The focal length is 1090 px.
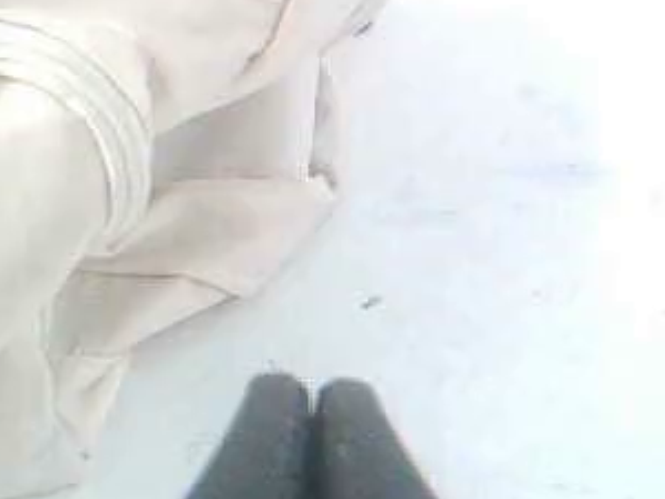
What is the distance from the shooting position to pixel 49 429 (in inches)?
10.82

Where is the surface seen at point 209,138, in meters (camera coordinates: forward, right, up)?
(0.329, -0.037, 0.034)

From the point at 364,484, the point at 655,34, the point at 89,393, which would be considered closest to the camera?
the point at 364,484

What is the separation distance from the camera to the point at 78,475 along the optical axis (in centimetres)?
30.1

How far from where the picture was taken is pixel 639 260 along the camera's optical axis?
0.388 m

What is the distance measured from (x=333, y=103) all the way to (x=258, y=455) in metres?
0.353

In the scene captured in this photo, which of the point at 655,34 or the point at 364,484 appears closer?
the point at 364,484

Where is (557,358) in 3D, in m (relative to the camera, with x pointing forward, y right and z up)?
(0.350, 0.071, -0.034)

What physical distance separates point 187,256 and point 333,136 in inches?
5.08

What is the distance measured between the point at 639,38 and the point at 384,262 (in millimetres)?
205

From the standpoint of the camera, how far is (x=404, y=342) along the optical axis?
35.1 cm

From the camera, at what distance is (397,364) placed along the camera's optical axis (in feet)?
1.126

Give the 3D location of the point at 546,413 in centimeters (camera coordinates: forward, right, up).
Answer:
(33.3, 6.4, -4.9)

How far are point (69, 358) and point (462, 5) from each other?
0.304m

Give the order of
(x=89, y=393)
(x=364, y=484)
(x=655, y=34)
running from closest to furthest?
(x=364, y=484), (x=89, y=393), (x=655, y=34)

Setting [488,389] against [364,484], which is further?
[488,389]

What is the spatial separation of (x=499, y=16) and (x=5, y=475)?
333mm

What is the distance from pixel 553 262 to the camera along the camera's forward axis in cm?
38.4

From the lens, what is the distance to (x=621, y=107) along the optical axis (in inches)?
18.08

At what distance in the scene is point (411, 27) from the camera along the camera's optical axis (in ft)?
1.641

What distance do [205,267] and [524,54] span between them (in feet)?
0.771

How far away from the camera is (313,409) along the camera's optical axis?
11.1 centimetres
